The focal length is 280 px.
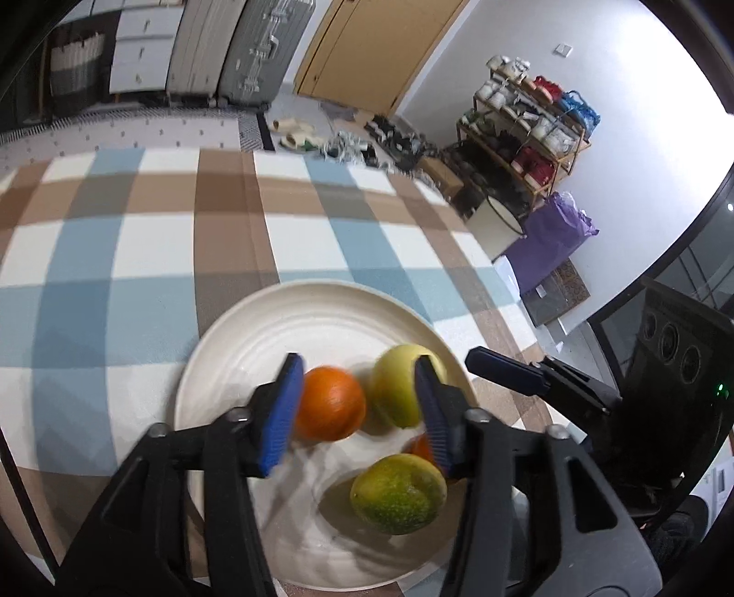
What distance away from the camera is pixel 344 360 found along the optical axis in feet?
0.61

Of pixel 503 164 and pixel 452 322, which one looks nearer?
pixel 452 322

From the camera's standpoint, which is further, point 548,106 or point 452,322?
point 548,106

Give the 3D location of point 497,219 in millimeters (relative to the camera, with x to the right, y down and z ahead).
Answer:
(580, -287, 1069)

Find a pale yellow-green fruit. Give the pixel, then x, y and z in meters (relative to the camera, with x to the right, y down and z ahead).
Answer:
(404, 385), at (0.025, 0.055, 0.153)

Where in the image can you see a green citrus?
[398, 494]

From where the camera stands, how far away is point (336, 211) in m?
0.29

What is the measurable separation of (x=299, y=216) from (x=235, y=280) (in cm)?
9.9

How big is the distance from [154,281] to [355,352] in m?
0.15

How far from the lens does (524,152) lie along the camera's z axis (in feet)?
3.70

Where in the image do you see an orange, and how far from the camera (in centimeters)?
(329, 403), 12.9 centimeters

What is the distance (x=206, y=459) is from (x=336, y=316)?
0.468ft

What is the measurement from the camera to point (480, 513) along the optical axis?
0.04 metres

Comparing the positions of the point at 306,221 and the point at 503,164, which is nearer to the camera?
the point at 306,221

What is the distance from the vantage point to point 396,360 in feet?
0.53

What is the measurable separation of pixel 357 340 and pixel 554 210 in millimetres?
1264

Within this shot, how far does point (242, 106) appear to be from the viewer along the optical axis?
1.21 metres

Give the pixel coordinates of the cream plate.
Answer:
(321, 317)

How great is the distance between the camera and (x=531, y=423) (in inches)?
9.36

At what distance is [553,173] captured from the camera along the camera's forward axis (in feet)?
3.52

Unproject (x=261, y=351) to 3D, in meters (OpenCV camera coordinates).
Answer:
(-0.059, 0.038, 0.159)
